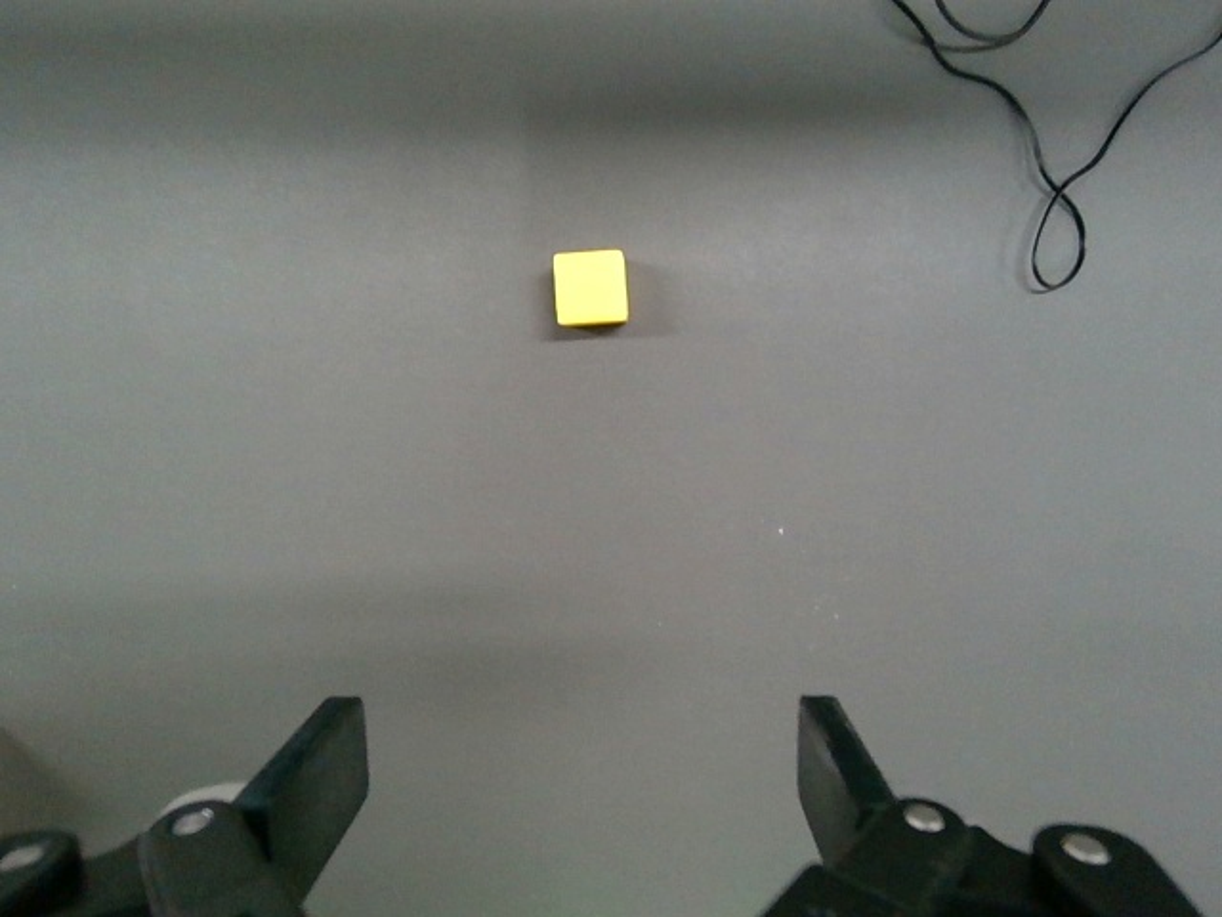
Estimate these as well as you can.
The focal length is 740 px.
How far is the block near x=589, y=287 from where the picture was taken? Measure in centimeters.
Approx. 52.4 centimeters.
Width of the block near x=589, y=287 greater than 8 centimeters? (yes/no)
No.
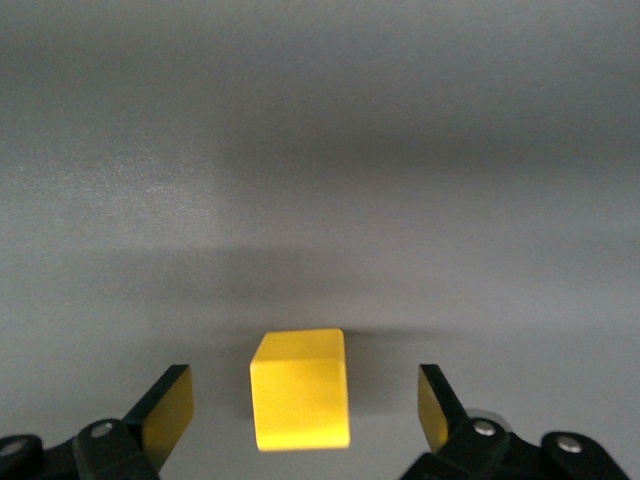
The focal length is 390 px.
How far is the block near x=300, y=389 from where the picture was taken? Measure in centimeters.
Approx. 19.6 centimeters.
